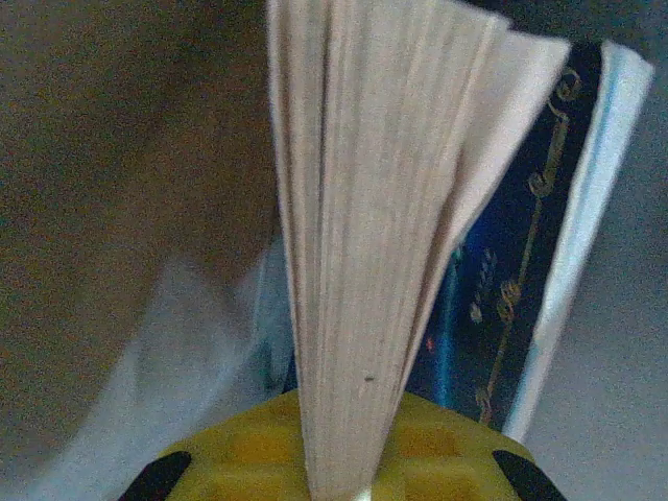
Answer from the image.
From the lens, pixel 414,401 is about 8 cm away.
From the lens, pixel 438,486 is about 6 cm away.
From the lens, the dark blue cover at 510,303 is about 12 cm away.
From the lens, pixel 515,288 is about 12 cm away.
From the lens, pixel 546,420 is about 14 cm away.
